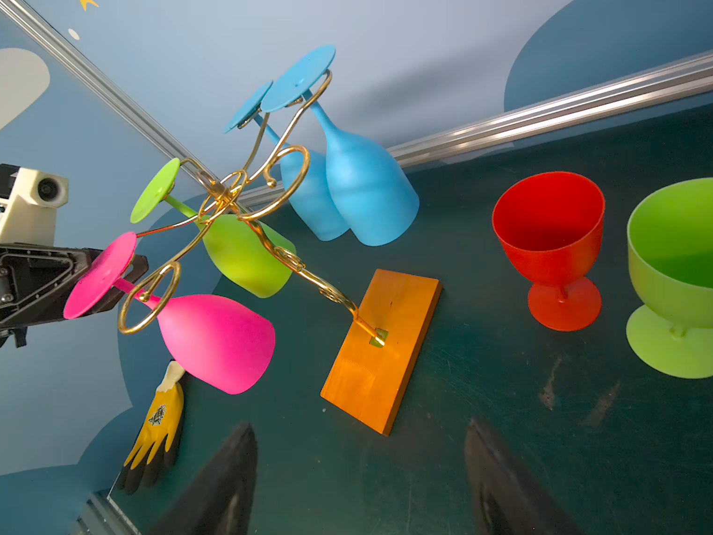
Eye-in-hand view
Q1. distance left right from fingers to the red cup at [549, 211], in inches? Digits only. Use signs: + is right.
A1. 7.6

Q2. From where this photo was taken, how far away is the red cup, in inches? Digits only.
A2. 12.4

